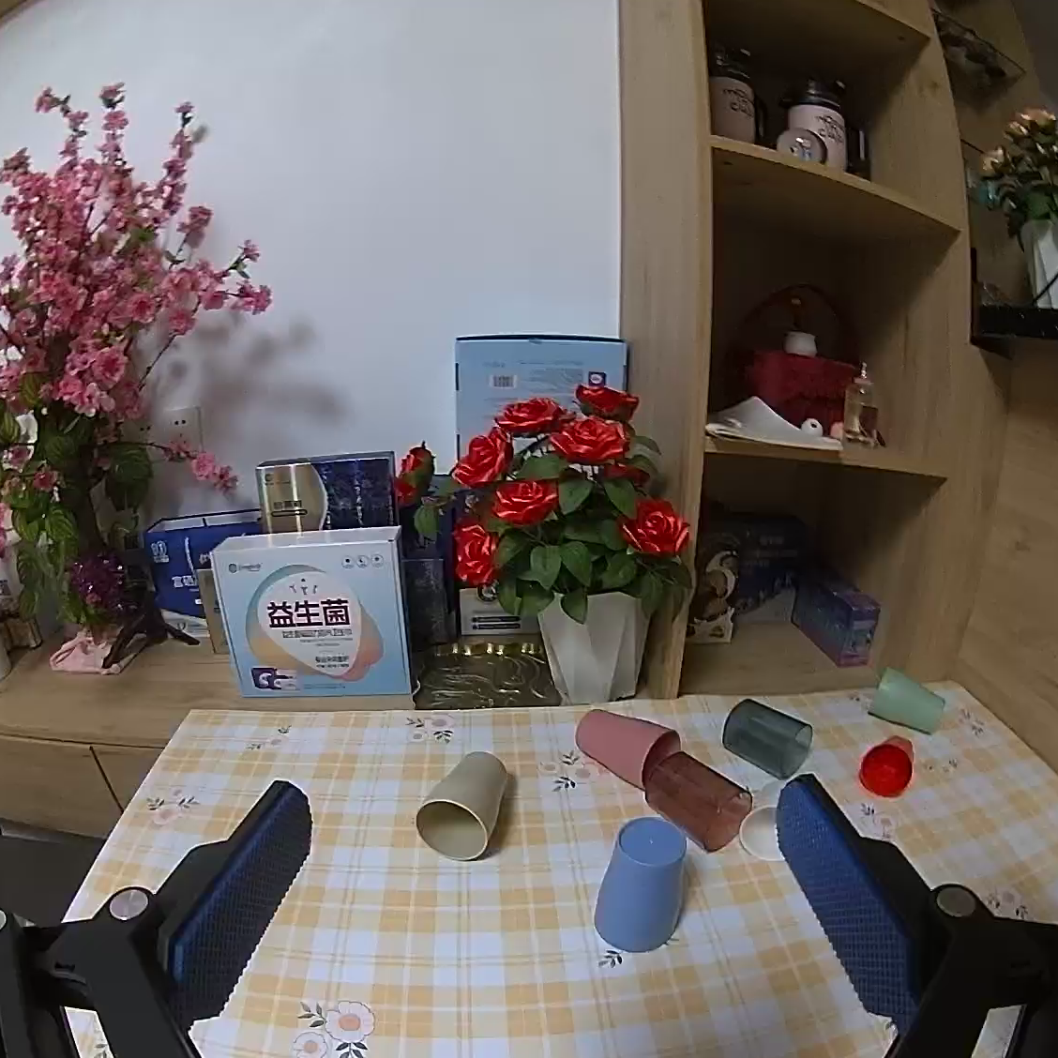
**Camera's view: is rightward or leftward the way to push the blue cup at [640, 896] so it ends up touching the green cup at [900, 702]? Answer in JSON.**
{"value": "rightward"}

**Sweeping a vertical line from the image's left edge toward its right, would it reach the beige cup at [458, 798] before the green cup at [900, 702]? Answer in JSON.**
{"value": "yes"}

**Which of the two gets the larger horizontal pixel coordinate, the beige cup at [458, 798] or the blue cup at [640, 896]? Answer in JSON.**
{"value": "the blue cup"}

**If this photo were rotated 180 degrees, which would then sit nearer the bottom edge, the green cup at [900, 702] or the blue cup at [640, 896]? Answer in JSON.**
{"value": "the green cup"}

